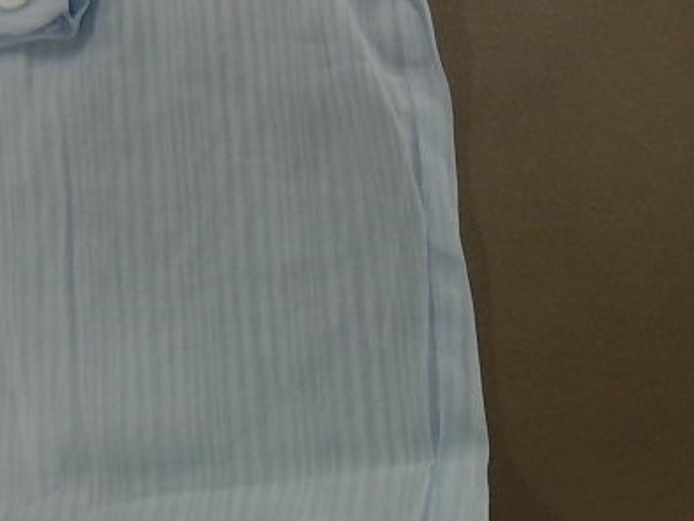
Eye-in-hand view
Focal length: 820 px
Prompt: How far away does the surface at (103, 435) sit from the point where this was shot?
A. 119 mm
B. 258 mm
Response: B.

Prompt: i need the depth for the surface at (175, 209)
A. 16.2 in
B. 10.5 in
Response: B.

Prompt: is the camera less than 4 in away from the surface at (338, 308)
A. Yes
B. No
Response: B.

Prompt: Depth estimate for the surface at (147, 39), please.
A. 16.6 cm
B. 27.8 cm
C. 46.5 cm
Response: B.

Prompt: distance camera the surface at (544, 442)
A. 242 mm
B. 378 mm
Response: A.

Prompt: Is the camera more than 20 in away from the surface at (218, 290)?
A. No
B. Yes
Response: A.

